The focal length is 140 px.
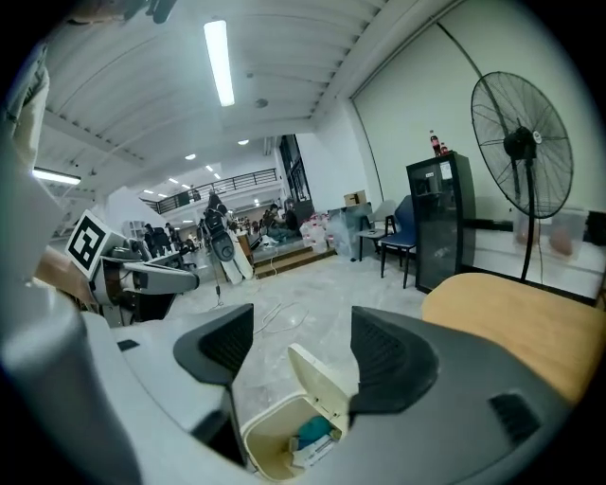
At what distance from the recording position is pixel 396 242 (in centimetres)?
118.7

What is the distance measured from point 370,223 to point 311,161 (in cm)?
239.6

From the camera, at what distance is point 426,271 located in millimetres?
928

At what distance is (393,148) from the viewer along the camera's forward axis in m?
1.52

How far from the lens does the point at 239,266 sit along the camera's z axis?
2198 millimetres

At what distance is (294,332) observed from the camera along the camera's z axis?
100.3cm

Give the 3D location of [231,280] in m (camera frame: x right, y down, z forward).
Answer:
(-1.154, 0.696, 2.181)

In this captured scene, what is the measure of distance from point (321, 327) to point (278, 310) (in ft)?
1.68

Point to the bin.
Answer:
(276,441)

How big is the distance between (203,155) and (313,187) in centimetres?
370.0

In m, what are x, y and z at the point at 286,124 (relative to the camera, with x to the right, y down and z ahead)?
(-0.311, -2.428, 2.546)

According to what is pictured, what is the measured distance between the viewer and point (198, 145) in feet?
6.95

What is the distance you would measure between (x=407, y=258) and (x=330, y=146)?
2.46m

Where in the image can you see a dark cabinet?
(443,217)

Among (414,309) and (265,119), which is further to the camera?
(265,119)

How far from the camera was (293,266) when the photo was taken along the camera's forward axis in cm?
235.9

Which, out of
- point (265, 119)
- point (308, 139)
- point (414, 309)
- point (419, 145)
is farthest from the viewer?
point (308, 139)

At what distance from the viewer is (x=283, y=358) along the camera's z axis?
2.561 ft

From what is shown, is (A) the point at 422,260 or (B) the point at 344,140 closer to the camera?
(A) the point at 422,260
